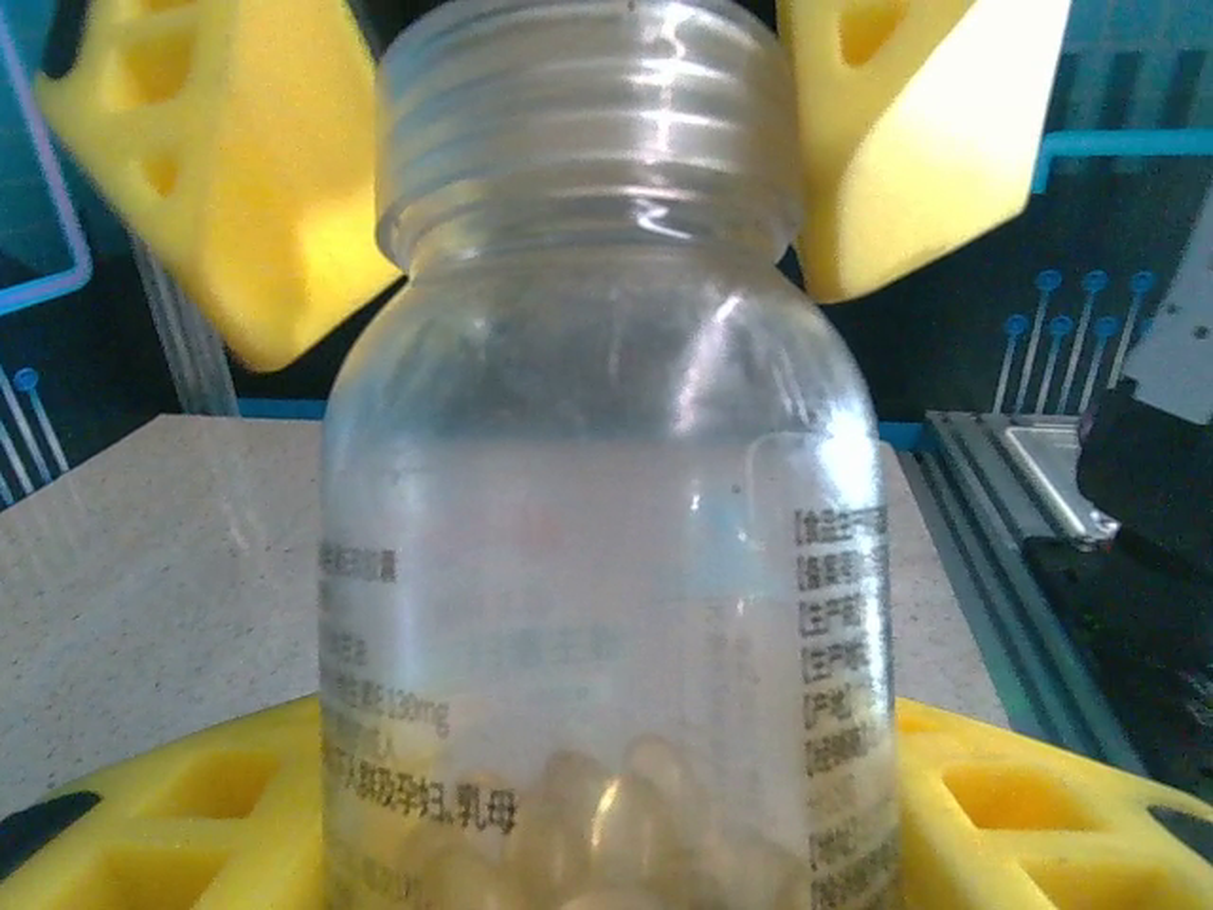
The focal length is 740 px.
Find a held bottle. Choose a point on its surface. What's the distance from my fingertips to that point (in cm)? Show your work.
Where the fingertips would meet: pixel (616, 725), depth ≈ 9.3 cm
Held bottle: pixel (597, 571), depth ≈ 4.9 cm
Forward = object depth - fingertip depth = 4.9 - 9.3 = -4.4 cm
Right of the fingertips ≈ -0.2 cm
Down from the fingertips ≈ -2.6 cm
Distance = √(forward² + right² + down²) = √((-4.4)² + (-0.2)² + (-2.6)²) = 5.1 cm
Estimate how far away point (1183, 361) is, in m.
0.324
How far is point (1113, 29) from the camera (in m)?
0.524
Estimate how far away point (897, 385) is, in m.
0.674
